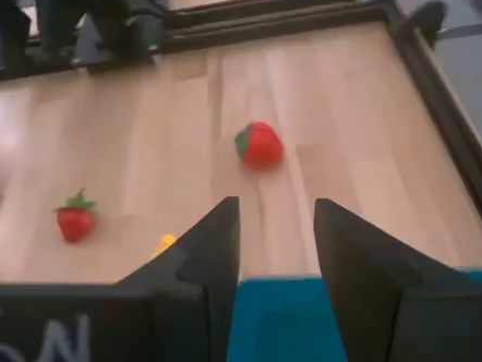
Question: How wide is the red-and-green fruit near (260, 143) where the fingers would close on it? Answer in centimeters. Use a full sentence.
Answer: The red-and-green fruit near (260, 143) is approximately 4.3 cm in width.

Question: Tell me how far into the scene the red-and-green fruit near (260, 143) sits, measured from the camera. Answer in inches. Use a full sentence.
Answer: The depth of the red-and-green fruit near (260, 143) is 13.6 in.

